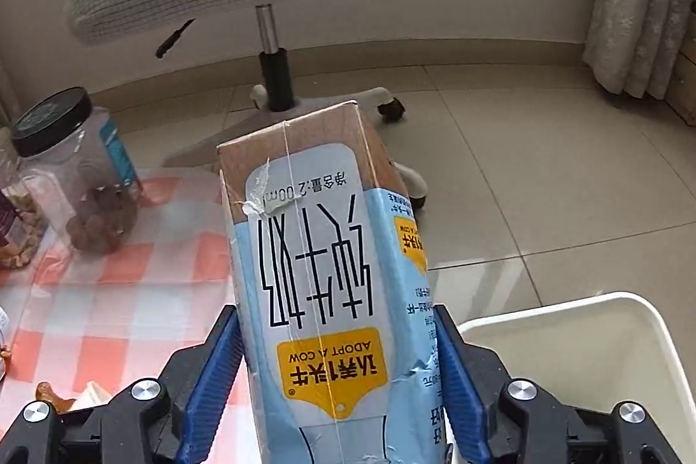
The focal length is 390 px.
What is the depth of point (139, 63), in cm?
107.5
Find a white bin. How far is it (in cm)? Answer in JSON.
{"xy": [617, 362], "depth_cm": 29.8}
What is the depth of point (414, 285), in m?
0.096
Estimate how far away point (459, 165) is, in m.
0.816
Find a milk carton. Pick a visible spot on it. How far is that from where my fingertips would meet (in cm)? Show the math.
Where the fingertips would meet: pixel (340, 326), depth ≈ 12.9 cm
Milk carton: pixel (337, 311), depth ≈ 9.5 cm
Forward = object depth - fingertip depth = 9.5 - 12.9 = -3.4 cm
Right of the fingertips ≈ -0.1 cm
Down from the fingertips ≈ -1.3 cm
Distance = sqrt(forward^2 + right^2 + down^2) = sqrt((-3.4)^2 + (-0.1)^2 + (-1.3)^2) = 3.6 cm
